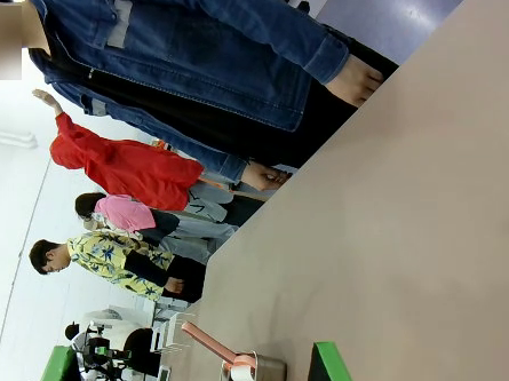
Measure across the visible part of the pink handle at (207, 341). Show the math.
True size ≈ 10.8 cm
Edges: (183, 324), (233, 359)
Apparent size = √((233 - 183)² + (359 - 324)²) = 61 px
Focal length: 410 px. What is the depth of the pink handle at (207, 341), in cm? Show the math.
Depth = focal length · true size / apparent size = 410 · 10.8 / 61 = 72.6 cm
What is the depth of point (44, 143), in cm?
456.1
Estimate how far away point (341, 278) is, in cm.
54.4
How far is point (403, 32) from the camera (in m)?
1.759
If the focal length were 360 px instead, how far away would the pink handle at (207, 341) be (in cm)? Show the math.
Depth = focal length · true size / apparent size = 360 · 10.8 / 61 = 63.7 cm
